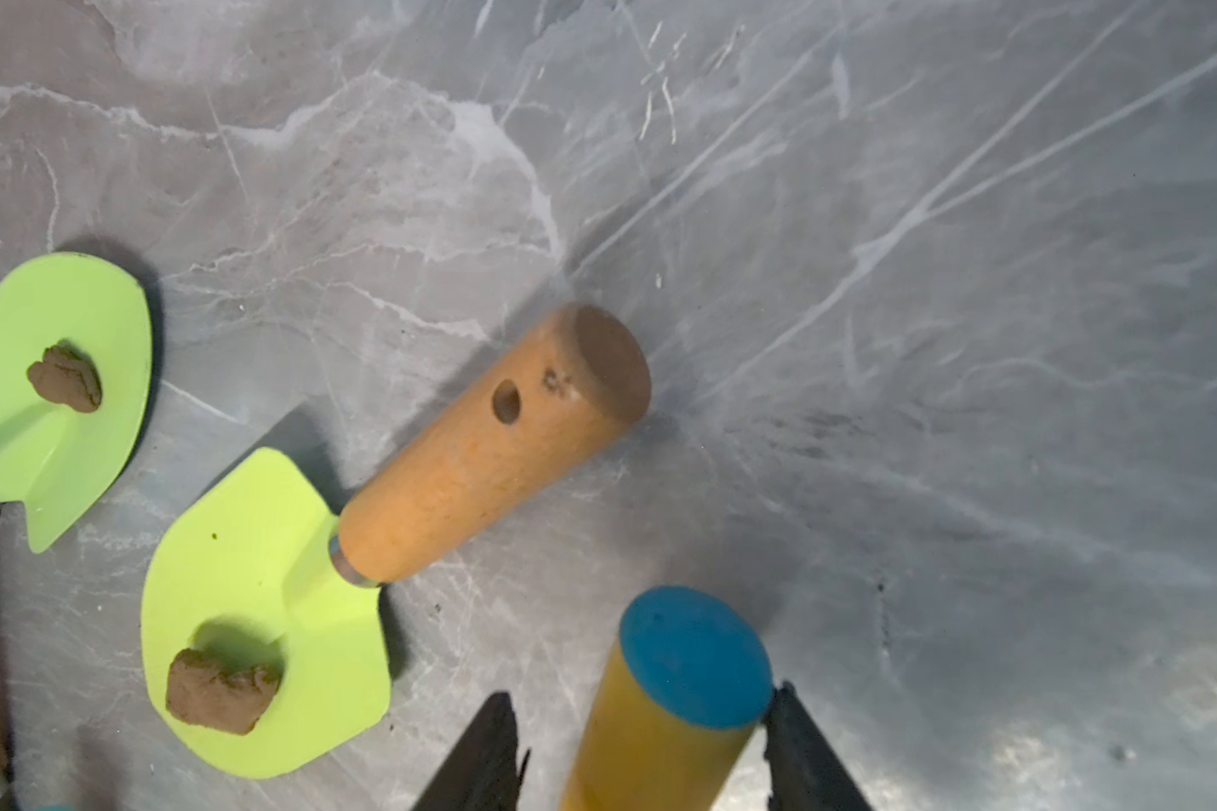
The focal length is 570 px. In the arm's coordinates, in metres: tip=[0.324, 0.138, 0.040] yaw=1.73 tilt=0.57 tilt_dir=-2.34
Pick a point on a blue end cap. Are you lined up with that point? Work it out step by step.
Blue end cap: pixel (694, 660)
Where the gripper would land: (646, 724)
Gap right in the image ≈ 0.010 m
Gap up in the image ≈ 0.015 m
Image right, in the arm's axes = (cos(yaw), sin(yaw)) = (cos(1.73), sin(1.73)) = (-0.159, 0.987)
Image up, in the arm's axes = (-sin(yaw), cos(yaw)) = (-0.987, -0.159)
Move = gap right × image right + gap up × image up = 0.010 × (-0.159, 0.987) + 0.015 × (-0.987, -0.159) = (-0.016, 0.007) m
Goal = tip + move = (0.324, 0.138) + (-0.016, 0.007) = (0.308, 0.145) m
Length of the move = √((-0.016)² + 0.007²) = 0.017 m
Lined up (within 0.02 m)? 0.017 < 0.02, so yes
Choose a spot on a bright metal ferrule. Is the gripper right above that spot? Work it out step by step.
Bright metal ferrule: pixel (350, 572)
Where the gripper would land: (646, 724)
Gap right in the image ≈ -0.074 m
Gap up in the image ≈ 0.013 m
Image right, in the arm's axes = (cos(yaw), sin(yaw)) = (cos(1.73), sin(1.73)) = (-0.159, 0.987)
Image up, in the arm's axes = (-sin(yaw), cos(yaw)) = (-0.987, -0.159)
Move = gap right × image right + gap up × image up = -0.074 × (-0.159, 0.987) + 0.013 × (-0.987, -0.159) = (-0.001, -0.075) m
Goal = tip + move = (0.324, 0.138) + (-0.001, -0.075) = (0.323, 0.063) m
Length of the move = √((-0.001)² + (-0.075)²) = 0.075 m
Lined up (within 0.02 m)? 0.075 ≥ 0.02, so no
